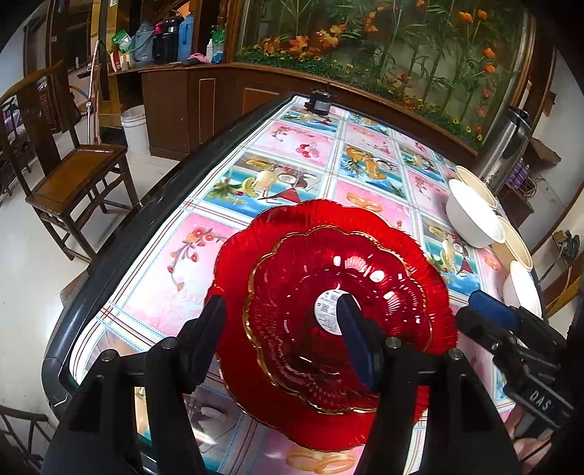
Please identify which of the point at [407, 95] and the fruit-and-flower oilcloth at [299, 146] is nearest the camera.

fruit-and-flower oilcloth at [299, 146]

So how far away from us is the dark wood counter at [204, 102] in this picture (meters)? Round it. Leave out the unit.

1.20

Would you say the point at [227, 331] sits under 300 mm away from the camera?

Yes

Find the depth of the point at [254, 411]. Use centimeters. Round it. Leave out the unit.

9

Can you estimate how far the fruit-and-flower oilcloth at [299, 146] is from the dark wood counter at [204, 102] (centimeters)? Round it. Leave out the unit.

122

